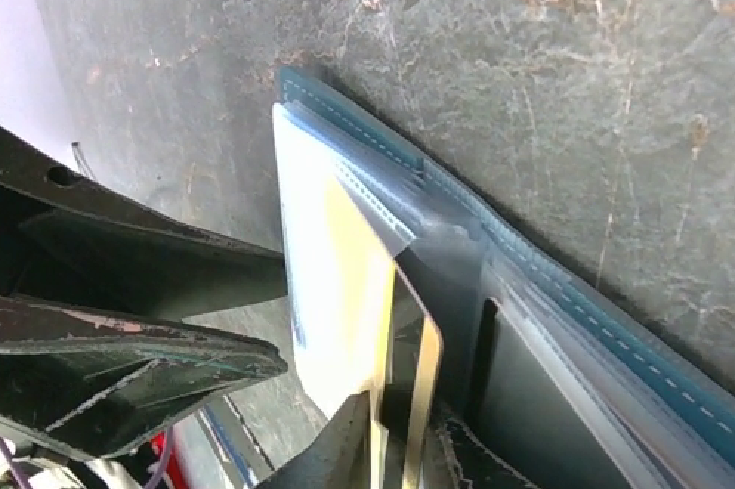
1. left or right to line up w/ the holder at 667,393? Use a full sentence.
With the gripper as reference, the holder at 667,393 sits to the right.
